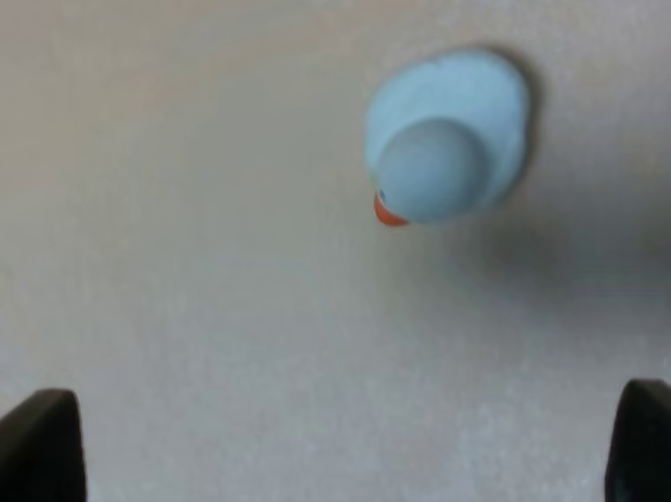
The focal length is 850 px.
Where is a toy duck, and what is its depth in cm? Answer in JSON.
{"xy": [445, 144], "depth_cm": 22.4}
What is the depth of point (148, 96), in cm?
26.7
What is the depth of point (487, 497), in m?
0.296
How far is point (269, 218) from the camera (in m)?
0.275
